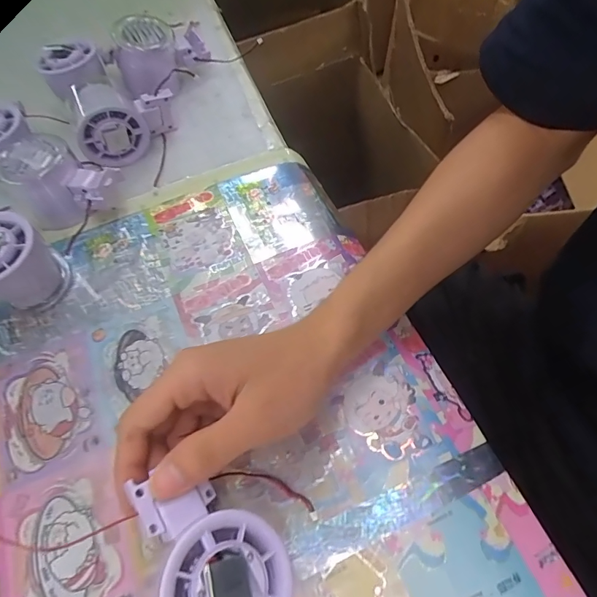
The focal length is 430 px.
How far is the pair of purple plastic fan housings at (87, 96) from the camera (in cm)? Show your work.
Edges: (62, 43), (129, 165)
Physical span ≈ 13.0 cm
Span in pixels = sqrt((129 - 62)^2 + (165 - 43)^2) = 139 px
Distance from the camera = focal length * physical span / span in pixels = 430 * 13.0 / 139 = 40.2 cm
